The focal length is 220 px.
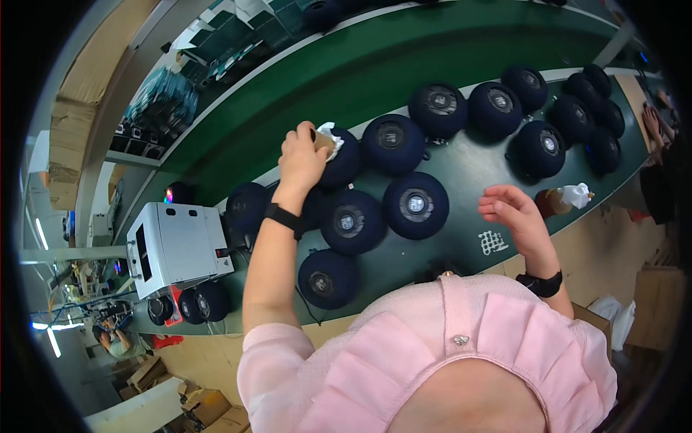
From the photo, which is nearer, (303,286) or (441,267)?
(441,267)

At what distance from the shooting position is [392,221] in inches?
16.62

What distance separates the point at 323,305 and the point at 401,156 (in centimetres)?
34.7

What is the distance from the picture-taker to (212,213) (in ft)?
1.92

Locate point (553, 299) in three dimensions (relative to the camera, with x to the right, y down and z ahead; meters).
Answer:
(0.302, 0.123, 0.218)

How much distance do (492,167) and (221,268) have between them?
769 millimetres

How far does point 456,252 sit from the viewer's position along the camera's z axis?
461 millimetres

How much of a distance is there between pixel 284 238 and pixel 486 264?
43.5 centimetres

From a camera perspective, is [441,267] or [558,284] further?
[441,267]

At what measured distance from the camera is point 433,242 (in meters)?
0.48

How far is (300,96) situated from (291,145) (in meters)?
0.34

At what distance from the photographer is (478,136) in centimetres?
44.8

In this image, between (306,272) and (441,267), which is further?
(306,272)

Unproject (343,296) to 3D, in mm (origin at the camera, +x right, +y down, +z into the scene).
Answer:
(-27, 163, 447)

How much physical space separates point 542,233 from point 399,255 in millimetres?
318

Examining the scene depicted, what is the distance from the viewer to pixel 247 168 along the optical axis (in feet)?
2.15

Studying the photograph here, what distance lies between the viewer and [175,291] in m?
0.61

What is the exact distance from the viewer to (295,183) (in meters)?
0.32

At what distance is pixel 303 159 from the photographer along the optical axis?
32.9 centimetres

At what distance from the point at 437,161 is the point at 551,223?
0.32 m

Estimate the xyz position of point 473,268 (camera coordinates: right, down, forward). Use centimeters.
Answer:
(26.8, 11.2, 44.8)
